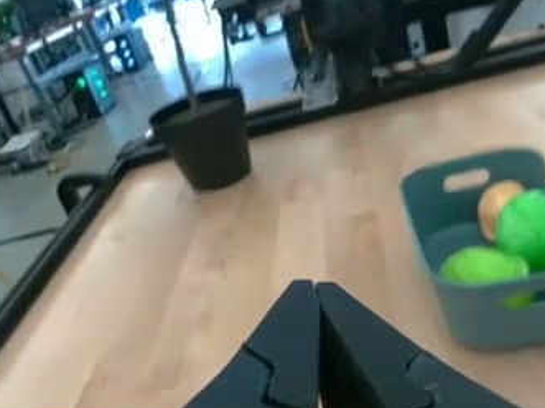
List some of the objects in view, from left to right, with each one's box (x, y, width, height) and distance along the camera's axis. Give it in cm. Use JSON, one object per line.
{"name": "black plant pot", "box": [150, 87, 102, 104], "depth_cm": 62.5}
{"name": "green ball", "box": [440, 247, 93, 61], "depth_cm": 32.0}

